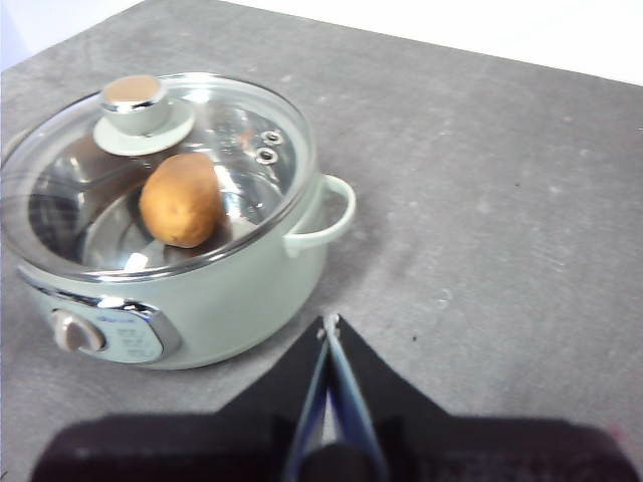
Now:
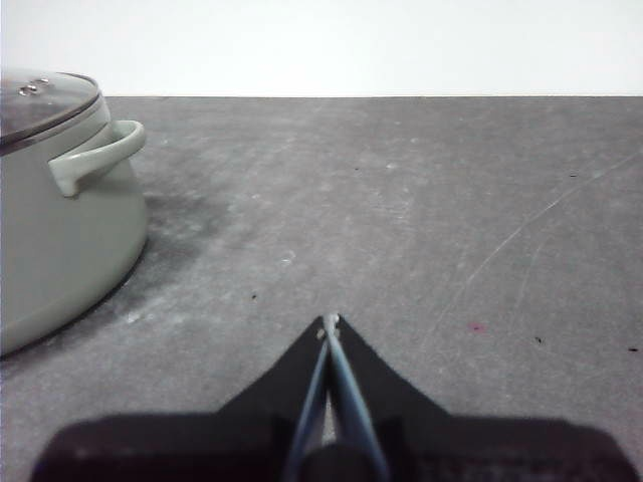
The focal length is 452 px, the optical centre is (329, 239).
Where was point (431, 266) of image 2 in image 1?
[583, 346]
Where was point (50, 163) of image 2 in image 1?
[284, 237]
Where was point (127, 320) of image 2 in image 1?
hidden
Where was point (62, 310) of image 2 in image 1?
[269, 333]
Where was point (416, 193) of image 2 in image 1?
[578, 239]
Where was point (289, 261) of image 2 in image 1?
[446, 303]
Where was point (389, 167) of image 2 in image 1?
[553, 190]
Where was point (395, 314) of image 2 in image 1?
[543, 397]
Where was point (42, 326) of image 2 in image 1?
[254, 344]
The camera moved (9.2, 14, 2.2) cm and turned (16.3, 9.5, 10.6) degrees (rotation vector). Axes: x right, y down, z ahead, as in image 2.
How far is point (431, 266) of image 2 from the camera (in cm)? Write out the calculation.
Match in image 1: (583, 346)
Lens distortion: small
With the camera's turn undone = (583, 346) rotated by (-16.3, -9.5, -10.6) degrees = (538, 434)
Shift in y = 434 - 266 = 168 px
Pixels from centre = 434 - 239 = 195 px
Depth = (focal length * move down - pixels from centre * move ahead) / shift = (452 * 14 - 195 * 2.2) / 168 = (6328 - 429) / 168 = 5899 / 168 = 35.1 cm
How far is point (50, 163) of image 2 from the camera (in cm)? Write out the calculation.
Match in image 1: (284, 237)
Lens distortion: small
With the camera's turn undone = (284, 237) rotated by (-16.3, -9.5, -10.6) degrees = (215, 387)
Shift in y = 387 - 163 = 224 px
Pixels from centre = 387 - 239 = 148 px
Depth = (focal length * move down - pixels from centre * move ahead) / shift = (452 * 14 - 148 * 2.2) / 224 = (6328 - 325.6) / 224 = 6002.4 / 224 = 26.8 cm
